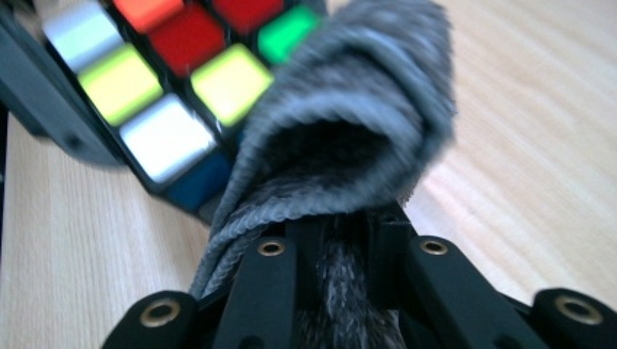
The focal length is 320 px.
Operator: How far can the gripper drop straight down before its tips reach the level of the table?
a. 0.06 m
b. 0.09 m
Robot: a
